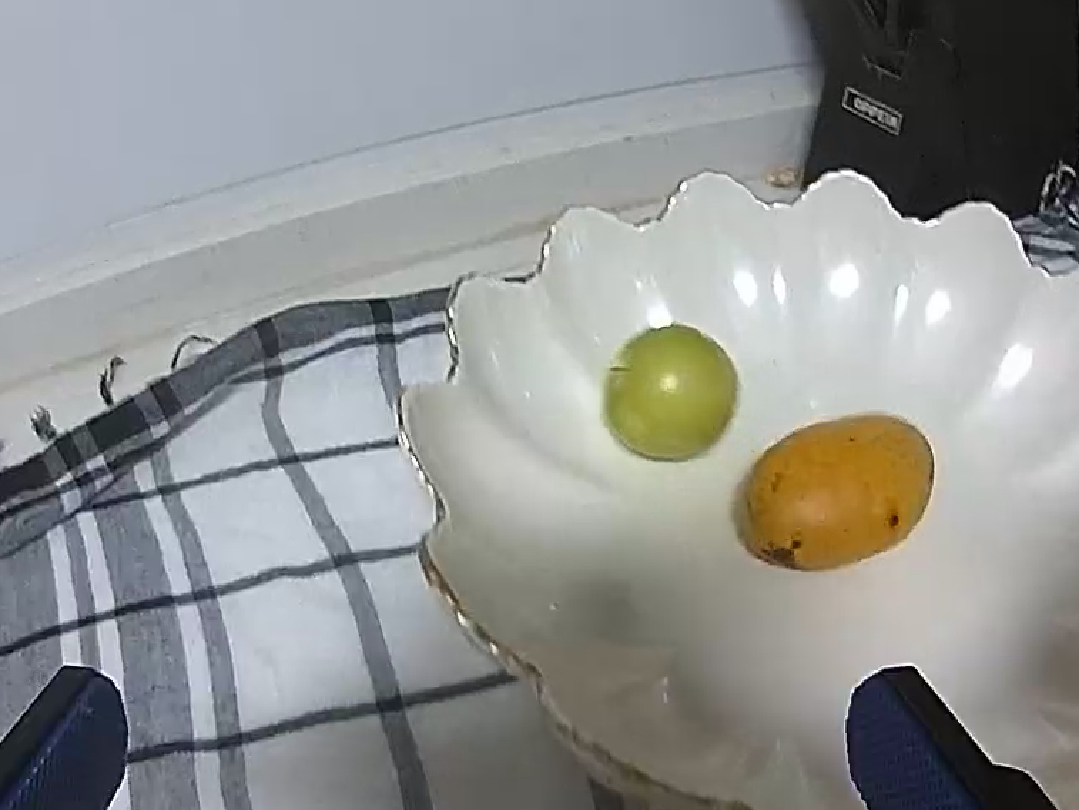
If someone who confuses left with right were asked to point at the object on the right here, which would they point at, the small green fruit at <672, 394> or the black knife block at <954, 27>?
The small green fruit.
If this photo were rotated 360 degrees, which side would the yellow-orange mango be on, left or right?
Right.
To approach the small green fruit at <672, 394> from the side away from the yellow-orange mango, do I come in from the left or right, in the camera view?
Left.
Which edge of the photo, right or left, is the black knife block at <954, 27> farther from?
Left.
